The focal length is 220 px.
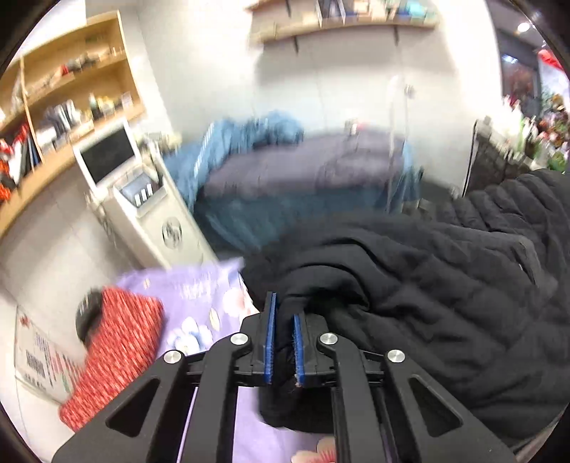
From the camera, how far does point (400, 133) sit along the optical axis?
4.012 feet

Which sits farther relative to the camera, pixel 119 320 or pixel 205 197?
pixel 205 197

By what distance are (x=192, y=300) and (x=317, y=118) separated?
4.763 ft

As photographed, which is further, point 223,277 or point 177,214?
point 177,214

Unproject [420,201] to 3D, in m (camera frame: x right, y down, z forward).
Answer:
(0.754, -0.213, 1.034)

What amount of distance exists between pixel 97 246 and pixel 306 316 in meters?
1.545

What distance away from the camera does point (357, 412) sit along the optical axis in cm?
4.7

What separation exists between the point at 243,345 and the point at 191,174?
1.383 metres

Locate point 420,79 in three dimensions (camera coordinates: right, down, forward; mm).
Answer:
(863, -1018, 901)

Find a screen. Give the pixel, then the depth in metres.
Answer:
(108,153), 0.782 metres

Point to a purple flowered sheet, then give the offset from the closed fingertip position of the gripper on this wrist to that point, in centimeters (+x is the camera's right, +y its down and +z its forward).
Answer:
(200, 295), offset (-24.3, 12.8, 45.3)

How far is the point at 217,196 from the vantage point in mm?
1280

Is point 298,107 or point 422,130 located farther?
point 298,107

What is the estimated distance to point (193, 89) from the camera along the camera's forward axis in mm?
1594

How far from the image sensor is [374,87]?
109.2 cm

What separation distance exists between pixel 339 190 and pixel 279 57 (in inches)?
45.77

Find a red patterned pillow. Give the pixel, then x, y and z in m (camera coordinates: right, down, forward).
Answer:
(118, 349), at (-0.415, 0.275, 0.376)

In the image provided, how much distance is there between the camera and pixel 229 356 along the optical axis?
2.83 inches

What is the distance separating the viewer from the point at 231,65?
1325 mm

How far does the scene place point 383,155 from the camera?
86.1 cm

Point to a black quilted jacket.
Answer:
(427, 285)
